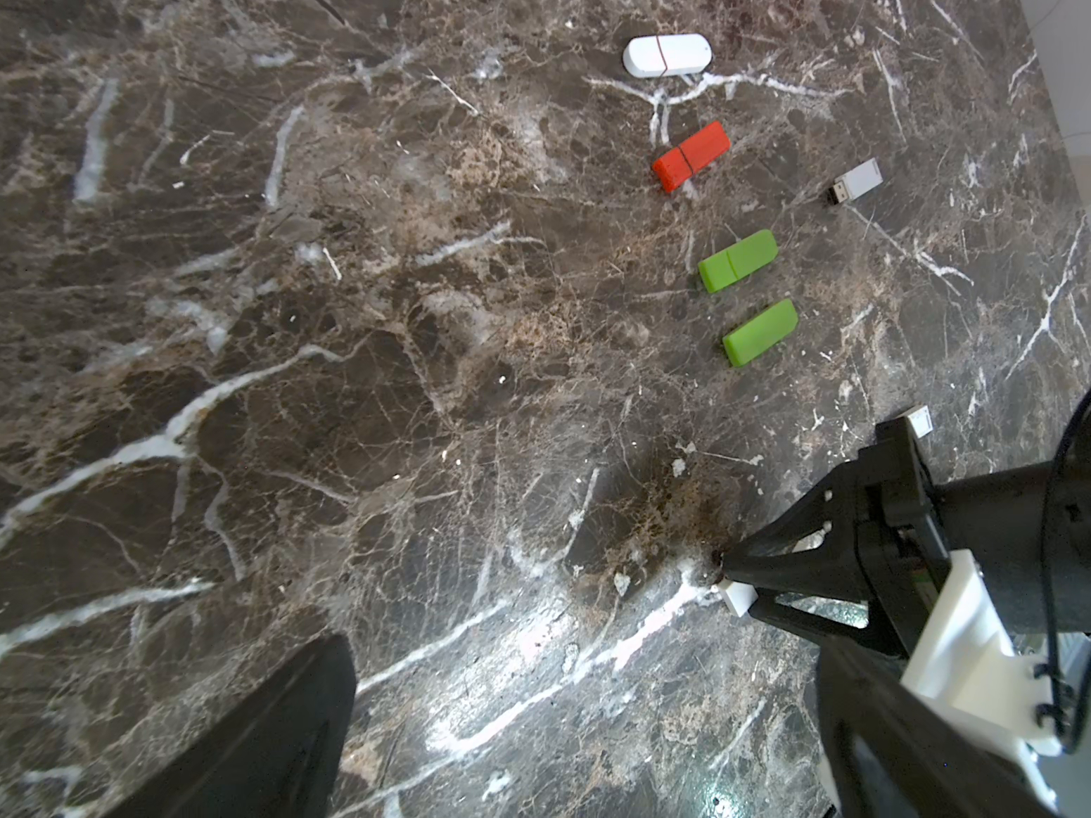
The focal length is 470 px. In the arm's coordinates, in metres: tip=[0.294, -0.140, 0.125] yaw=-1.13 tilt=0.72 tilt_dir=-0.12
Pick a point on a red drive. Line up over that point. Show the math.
Red drive: at (695, 154)
Where the gripper would land: (462, 557)
Error right in the picture ≈ 0.123 m
Error up in the picture ≈ 0.196 m
Picture right, in the arm's axes = (cos(yaw), sin(yaw)) = (cos(-1.13), sin(-1.13)) = (0.427, -0.904)
Picture up, in the arm's axes = (-sin(yaw), cos(yaw)) = (0.904, 0.427)
Move = error right × picture right + error up × picture up = 0.123 × (0.427, -0.904) + 0.196 × (0.904, 0.427) = (0.230, -0.027) m
New position = tip + move = (0.294, -0.140) + (0.230, -0.027) = (0.524, -0.167) m
Distance to move = √(0.230² + (-0.027)²) = 0.232 m
Lined up before moving (within 0.02 m)? 0.232 ≥ 0.02, so no
